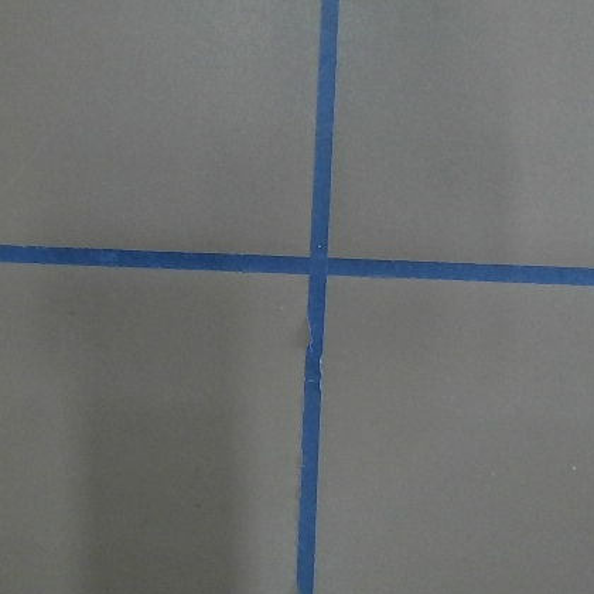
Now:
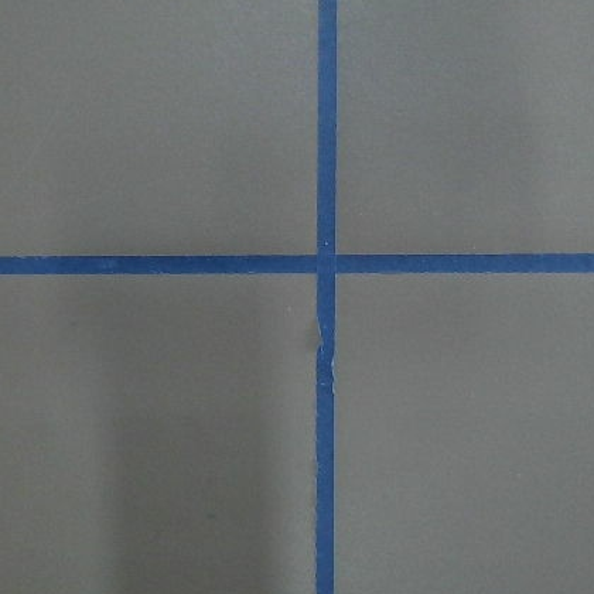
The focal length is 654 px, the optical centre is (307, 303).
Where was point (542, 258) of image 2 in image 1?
[520, 269]
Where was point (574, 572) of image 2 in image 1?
[542, 568]
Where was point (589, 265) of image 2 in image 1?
[563, 277]
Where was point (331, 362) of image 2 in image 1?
[319, 360]
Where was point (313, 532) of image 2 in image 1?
[295, 524]
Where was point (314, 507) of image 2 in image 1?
[297, 499]
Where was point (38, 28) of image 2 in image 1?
[51, 29]
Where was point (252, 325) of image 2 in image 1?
[245, 322]
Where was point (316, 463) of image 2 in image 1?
[300, 456]
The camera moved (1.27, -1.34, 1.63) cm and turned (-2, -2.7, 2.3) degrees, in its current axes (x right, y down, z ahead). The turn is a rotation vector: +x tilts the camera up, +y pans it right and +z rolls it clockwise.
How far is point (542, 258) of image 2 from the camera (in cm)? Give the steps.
In image 1: (520, 269)
Lens distortion: small
Without the rotation = (520, 269) rotated by (2, 2.7, -2.3) degrees = (553, 236)
Disparity in y = 236 − 258 = -22 px
Pixels from centre = 236 − 303 = -67 px
Depth = (focal length × move down − pixels from centre × move ahead) ÷ disparity = (654 × (-1.34) − (-67) × 1.63) ÷ (-22) = (-876.36 − (-109.21)) ÷ (-22) = -767.15 ÷ (-22) = 34.9 cm
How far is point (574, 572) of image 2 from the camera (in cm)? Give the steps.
In image 1: (542, 568)
Lens distortion: small
Without the rotation = (542, 568) rotated by (2, 2.7, -2.3) degrees = (584, 536)
Disparity in y = 536 − 572 = -36 px
Pixels from centre = 536 − 303 = 233 px
Depth = (focal length × move down − pixels from centre × move ahead) ÷ disparity = (654 × (-1.34) − 233 × 1.63) ÷ (-36) = (-876.36 − 379.79) ÷ (-36) = -1256.15 ÷ (-36) = 34.9 cm
